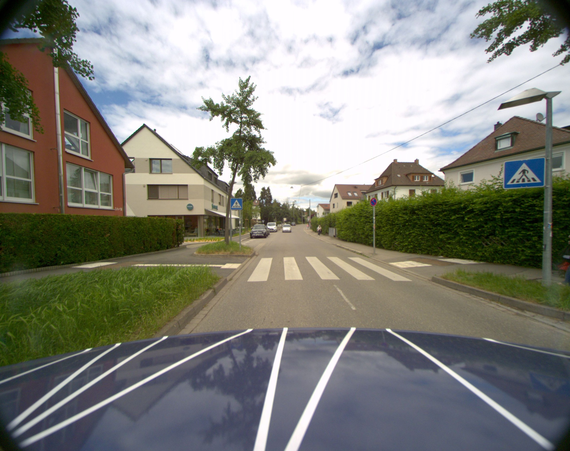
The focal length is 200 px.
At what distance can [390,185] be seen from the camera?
33524mm

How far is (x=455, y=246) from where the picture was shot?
8008mm

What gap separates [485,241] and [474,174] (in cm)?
1885

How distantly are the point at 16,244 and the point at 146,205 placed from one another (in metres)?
18.9

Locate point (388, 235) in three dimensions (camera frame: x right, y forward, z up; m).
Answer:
(5.58, 10.96, -0.43)

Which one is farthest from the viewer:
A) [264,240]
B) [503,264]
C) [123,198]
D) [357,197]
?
[357,197]

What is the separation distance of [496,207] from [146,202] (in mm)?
28008

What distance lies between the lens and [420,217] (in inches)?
360

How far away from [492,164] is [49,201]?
32.7 metres

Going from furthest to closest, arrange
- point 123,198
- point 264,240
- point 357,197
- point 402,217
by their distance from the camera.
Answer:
1. point 357,197
2. point 264,240
3. point 123,198
4. point 402,217

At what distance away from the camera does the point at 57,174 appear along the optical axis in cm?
962

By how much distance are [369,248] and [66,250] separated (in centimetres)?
1393

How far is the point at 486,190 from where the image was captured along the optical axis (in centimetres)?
744

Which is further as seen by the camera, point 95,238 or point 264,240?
point 264,240

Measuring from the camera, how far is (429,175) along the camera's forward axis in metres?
34.3

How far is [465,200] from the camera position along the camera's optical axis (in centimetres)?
769

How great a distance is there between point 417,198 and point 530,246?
460cm

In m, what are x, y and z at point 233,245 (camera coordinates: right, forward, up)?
(-2.98, 11.27, -0.99)

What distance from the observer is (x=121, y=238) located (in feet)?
28.2

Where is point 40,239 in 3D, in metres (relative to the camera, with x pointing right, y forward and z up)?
(-7.75, 6.32, -0.38)

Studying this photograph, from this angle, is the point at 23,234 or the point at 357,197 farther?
the point at 357,197

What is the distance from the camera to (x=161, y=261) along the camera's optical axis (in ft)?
29.6
